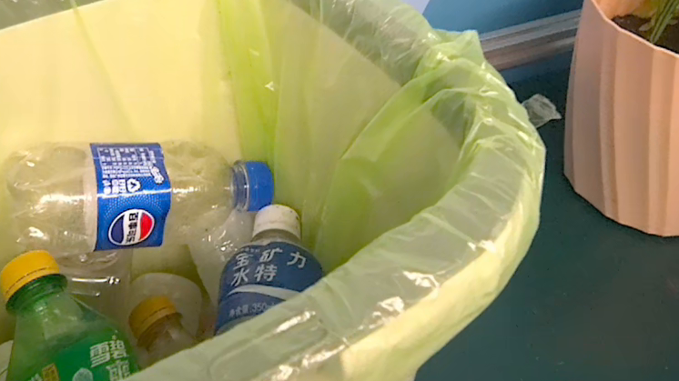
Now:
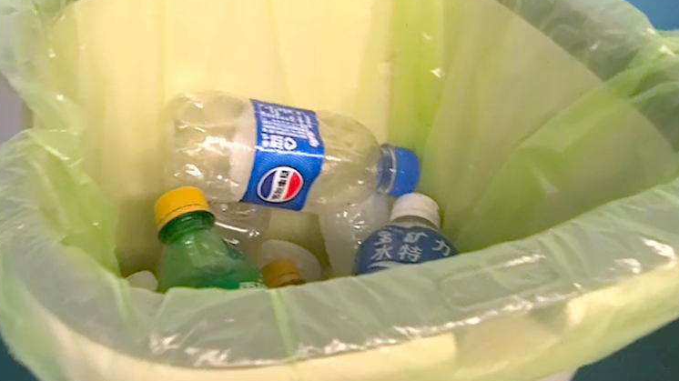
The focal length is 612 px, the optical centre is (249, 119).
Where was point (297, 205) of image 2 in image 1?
[155, 241]
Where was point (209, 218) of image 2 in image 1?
[60, 279]
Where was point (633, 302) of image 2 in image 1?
[404, 338]
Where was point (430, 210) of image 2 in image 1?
[289, 219]
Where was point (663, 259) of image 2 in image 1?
[425, 290]
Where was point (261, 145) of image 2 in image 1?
[103, 192]
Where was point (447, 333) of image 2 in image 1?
out of view
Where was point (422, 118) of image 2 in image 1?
[267, 130]
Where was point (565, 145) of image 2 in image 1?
[380, 151]
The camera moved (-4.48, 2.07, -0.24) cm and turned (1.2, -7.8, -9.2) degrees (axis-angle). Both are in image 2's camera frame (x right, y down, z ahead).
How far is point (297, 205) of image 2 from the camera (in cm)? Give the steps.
In image 1: (155, 241)
Lens distortion: small, but non-square pixels can throw off triangulation
Depth by eye ≈ 37.0 cm
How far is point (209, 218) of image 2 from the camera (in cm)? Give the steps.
In image 1: (60, 279)
Lens distortion: small, but non-square pixels can throw off triangulation
Depth by eye ≈ 33.4 cm
